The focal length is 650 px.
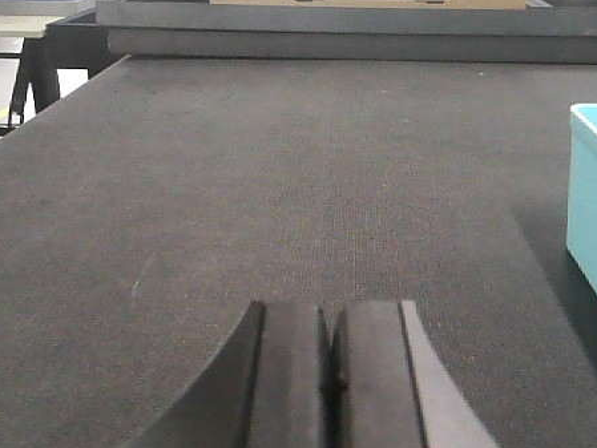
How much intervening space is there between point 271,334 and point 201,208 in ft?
1.406

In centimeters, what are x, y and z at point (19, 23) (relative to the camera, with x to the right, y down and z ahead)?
(-59.0, -42.5, 137.6)

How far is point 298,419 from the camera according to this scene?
80 mm

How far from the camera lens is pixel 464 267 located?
1.415 feet

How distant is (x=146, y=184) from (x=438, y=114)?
34.1 cm

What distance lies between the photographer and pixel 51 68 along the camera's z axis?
4.489 ft

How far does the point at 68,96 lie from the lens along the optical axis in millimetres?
803

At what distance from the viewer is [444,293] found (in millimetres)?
406

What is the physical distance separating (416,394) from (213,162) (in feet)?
1.746

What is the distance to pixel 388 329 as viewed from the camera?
0.096 m

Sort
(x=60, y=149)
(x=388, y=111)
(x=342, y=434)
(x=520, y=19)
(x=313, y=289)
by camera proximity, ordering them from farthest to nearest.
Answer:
(x=520, y=19) > (x=388, y=111) > (x=60, y=149) > (x=313, y=289) > (x=342, y=434)

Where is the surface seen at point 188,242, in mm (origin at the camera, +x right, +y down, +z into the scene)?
(-78, 13, 468)

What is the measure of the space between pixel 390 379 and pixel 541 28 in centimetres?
93.7

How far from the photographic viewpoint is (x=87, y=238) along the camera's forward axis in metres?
0.474

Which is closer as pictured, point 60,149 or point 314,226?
point 314,226

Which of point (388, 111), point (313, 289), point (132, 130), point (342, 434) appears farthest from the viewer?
point (388, 111)

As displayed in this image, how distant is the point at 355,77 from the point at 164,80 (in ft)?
0.833

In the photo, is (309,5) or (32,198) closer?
(32,198)

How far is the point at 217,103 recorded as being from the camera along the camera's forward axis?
76.6cm

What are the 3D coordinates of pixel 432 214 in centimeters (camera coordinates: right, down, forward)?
(10.3, -0.7, 50.1)

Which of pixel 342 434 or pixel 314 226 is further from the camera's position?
pixel 314 226

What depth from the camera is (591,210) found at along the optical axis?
398 millimetres

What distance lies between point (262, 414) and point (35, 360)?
1.016 ft
